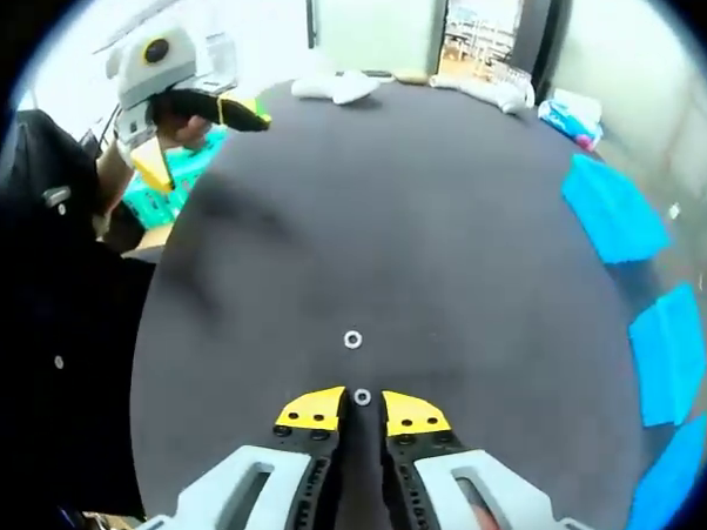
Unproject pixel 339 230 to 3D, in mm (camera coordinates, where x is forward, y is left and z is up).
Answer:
(178, 10, 24)

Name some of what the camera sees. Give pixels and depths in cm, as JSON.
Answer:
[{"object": "green basket", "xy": [187, 169], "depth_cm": 99.8}, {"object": "dark table", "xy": [448, 220], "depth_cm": 18.1}]

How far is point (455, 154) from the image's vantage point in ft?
0.769

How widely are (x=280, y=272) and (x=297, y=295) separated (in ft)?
0.073

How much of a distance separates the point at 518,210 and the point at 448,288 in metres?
0.118

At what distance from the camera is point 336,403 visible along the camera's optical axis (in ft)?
0.276

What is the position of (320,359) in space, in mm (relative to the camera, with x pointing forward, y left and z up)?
(130, 19, -52)

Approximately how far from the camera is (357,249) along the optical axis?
0.168 metres

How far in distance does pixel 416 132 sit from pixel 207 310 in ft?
0.916

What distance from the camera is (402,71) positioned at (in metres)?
0.370

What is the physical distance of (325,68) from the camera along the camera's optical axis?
3.857 ft

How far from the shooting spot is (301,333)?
5.45 inches

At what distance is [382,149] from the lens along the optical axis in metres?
0.236

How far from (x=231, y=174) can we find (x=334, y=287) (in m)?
0.174

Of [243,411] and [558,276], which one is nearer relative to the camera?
[243,411]

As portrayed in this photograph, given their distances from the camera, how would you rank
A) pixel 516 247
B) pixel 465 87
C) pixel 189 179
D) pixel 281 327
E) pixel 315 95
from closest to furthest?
pixel 281 327 < pixel 516 247 < pixel 315 95 < pixel 465 87 < pixel 189 179

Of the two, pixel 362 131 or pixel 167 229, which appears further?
pixel 167 229

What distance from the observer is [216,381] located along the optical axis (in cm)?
12.1
